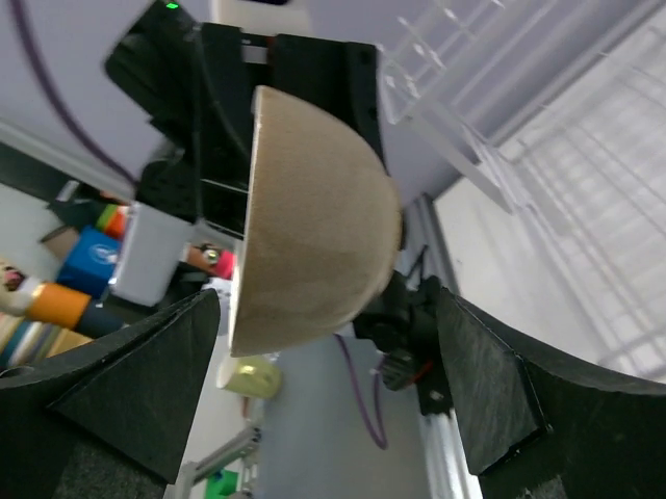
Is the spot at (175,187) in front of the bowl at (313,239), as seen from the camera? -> no
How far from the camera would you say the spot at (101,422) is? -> Looks like 7.7 centimeters.
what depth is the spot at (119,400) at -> That's 8.3 centimeters.
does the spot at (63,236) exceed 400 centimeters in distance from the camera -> no
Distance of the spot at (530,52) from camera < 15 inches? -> no
